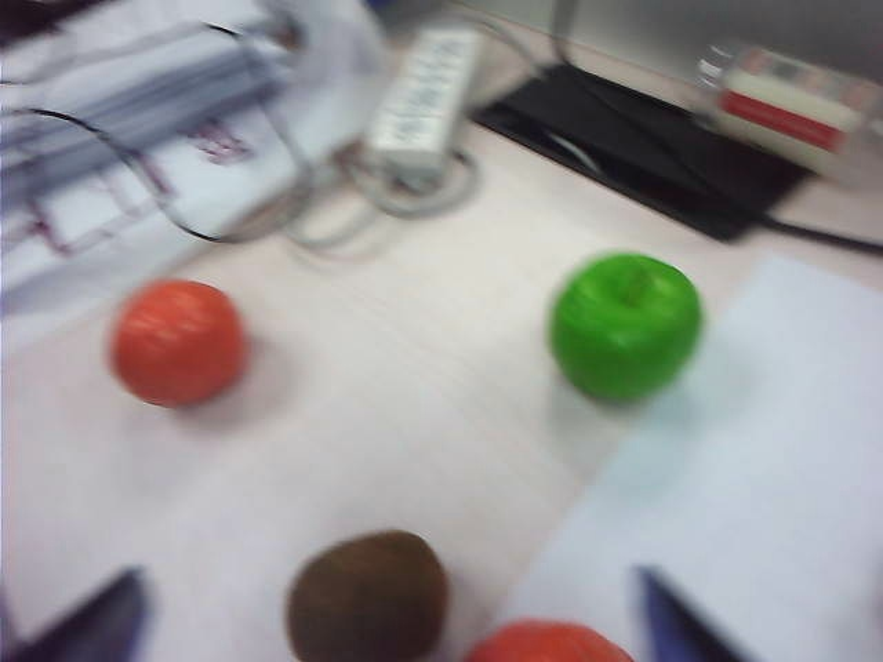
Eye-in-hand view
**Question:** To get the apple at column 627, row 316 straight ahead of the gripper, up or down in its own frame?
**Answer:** Down

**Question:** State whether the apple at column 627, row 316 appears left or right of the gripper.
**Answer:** Right

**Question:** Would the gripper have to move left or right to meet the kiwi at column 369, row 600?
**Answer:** Left

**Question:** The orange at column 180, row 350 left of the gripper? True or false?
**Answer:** True

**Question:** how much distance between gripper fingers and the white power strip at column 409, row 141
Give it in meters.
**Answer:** 0.421 m

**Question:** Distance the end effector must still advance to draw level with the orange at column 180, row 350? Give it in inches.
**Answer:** 8.9 in

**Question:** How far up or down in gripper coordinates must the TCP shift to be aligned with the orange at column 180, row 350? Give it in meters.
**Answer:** Down by 0.111 m

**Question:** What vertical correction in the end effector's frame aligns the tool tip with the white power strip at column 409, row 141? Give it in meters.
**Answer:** Down by 0.046 m

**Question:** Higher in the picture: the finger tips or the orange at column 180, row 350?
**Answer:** The orange at column 180, row 350

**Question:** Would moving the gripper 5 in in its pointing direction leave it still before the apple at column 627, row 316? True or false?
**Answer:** True

